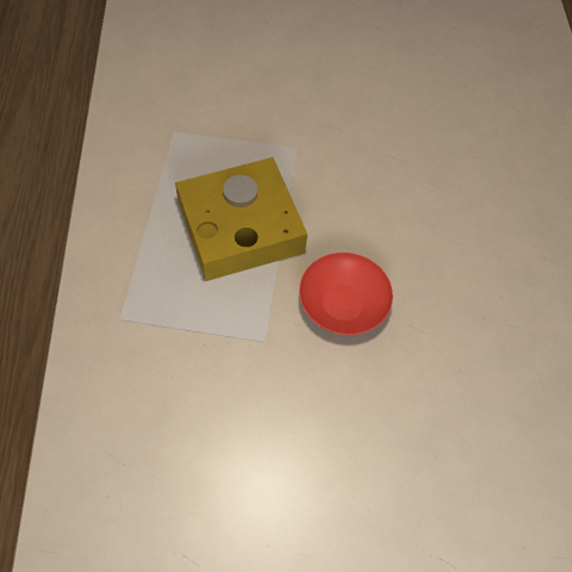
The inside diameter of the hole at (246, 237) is 35 millimeters.
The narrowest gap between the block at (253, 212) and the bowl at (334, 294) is 34 millimeters.
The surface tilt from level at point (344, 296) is 0 degrees.
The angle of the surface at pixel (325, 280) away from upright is 57 degrees.
